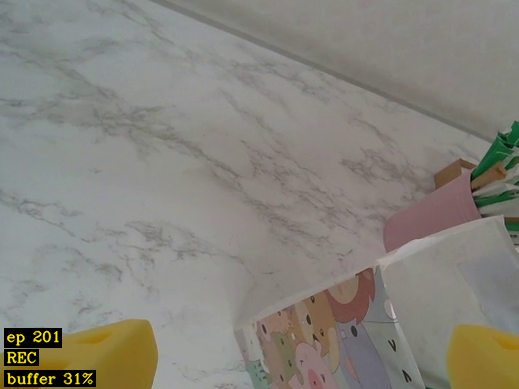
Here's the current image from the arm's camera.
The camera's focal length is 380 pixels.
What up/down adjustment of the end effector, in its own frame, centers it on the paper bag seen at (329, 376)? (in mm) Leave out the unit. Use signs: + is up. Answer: -131
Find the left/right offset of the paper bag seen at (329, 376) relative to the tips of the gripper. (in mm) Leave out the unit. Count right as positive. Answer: 17
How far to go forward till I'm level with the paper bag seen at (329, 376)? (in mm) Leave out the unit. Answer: 96
